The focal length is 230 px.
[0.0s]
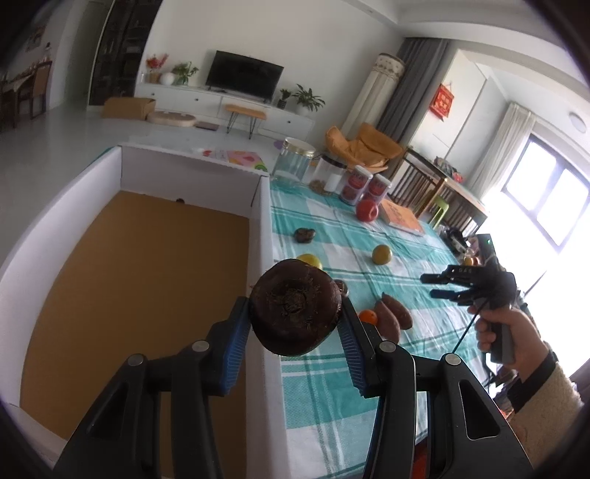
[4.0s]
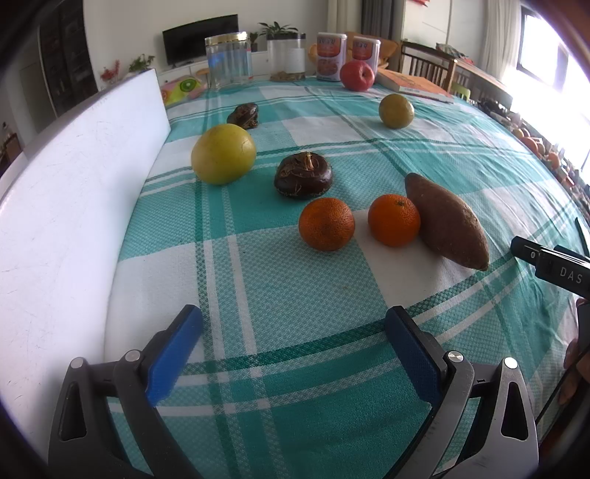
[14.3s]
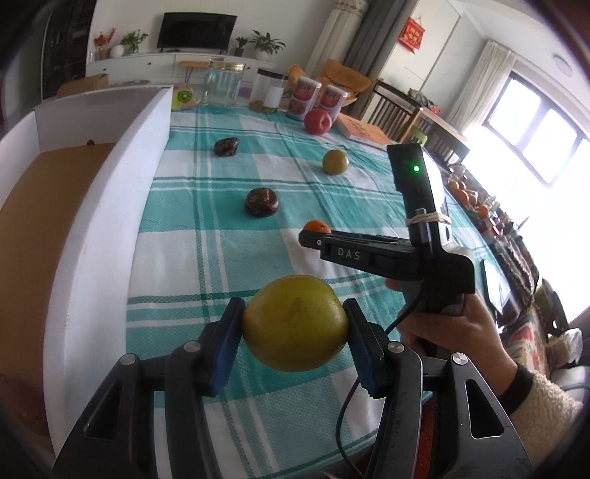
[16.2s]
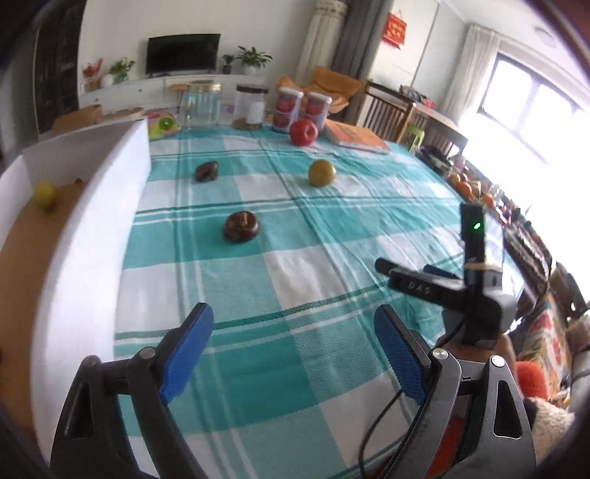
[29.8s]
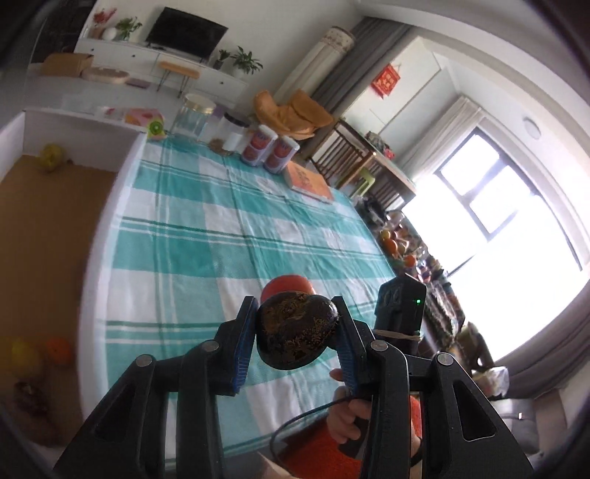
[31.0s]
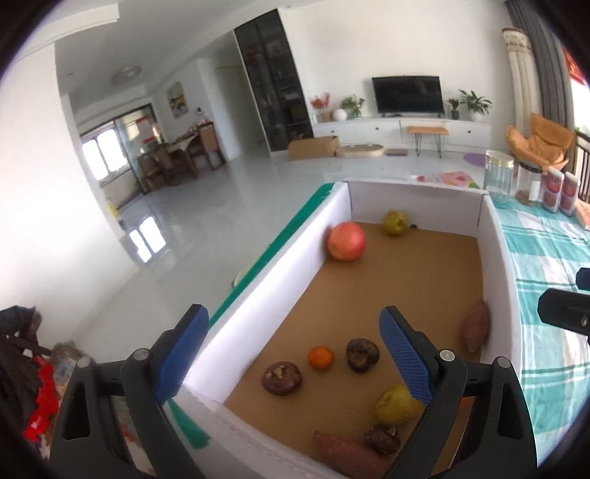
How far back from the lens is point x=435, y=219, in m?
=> About 0.391 m
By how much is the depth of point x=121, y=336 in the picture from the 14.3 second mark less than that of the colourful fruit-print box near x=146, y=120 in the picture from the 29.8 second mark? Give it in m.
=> 0.279 m
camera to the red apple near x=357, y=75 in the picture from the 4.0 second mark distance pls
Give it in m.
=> About 0.328 m
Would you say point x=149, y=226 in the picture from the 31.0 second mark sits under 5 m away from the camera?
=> Yes
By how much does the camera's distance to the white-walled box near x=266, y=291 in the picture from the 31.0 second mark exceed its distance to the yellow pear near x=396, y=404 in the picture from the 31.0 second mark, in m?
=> About 0.122 m
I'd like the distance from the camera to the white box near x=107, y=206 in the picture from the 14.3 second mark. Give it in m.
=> About 0.119 m
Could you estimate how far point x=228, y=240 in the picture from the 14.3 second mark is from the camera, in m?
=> About 0.248 m
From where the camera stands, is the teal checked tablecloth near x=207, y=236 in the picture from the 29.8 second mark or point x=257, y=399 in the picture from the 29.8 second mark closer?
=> Point x=257, y=399 in the picture from the 29.8 second mark
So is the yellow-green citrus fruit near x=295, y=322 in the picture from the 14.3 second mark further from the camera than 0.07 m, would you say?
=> Yes
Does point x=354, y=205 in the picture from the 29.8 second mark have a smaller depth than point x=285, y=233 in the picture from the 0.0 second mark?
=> No
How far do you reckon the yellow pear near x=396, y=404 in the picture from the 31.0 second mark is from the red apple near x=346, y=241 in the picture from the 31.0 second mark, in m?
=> About 0.257 m
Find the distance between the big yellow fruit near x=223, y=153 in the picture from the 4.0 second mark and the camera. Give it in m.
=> About 0.152 m
